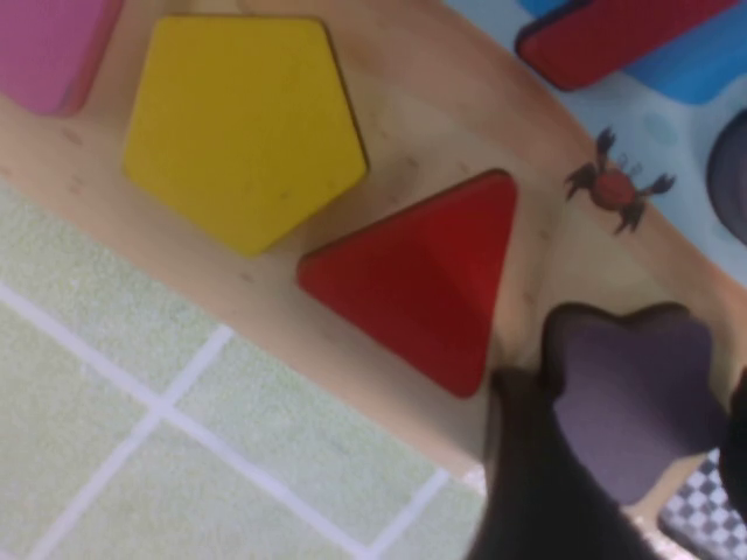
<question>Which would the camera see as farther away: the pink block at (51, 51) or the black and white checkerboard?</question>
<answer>The black and white checkerboard</answer>
